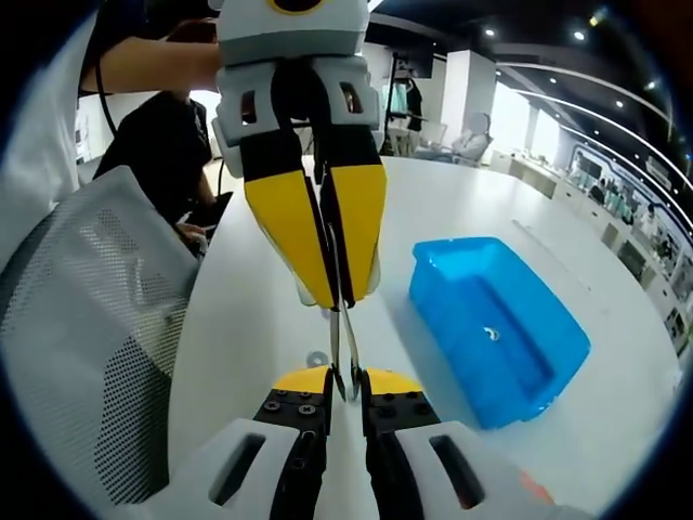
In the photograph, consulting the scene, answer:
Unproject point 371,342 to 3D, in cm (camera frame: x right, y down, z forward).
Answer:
(1.8, 6.2, 17.5)

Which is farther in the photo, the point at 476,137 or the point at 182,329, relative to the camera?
the point at 476,137

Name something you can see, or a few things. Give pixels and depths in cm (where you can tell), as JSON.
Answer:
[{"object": "thin metal tweezers", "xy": [335, 334]}, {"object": "container", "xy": [498, 325], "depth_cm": 18.7}, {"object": "loose washer", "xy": [315, 358], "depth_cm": 16.1}]

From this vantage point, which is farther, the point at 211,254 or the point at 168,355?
the point at 211,254

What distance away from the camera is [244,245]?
26.7 centimetres

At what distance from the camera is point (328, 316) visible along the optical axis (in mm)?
193

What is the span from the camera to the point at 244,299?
199mm

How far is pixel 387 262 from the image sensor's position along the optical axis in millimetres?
257

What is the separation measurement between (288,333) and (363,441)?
4.02 inches

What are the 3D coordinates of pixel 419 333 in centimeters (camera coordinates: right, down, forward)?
(6.0, 5.8, 18.3)

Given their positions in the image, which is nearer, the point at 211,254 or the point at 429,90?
the point at 211,254

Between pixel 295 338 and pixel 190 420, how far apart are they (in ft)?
0.36

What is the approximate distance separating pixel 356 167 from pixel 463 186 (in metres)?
0.58

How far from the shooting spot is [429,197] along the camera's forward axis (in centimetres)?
43.1

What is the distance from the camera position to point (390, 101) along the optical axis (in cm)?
146.2

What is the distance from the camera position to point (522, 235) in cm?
35.1

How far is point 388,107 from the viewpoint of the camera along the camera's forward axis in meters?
1.50

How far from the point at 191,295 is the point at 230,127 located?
8.38 inches
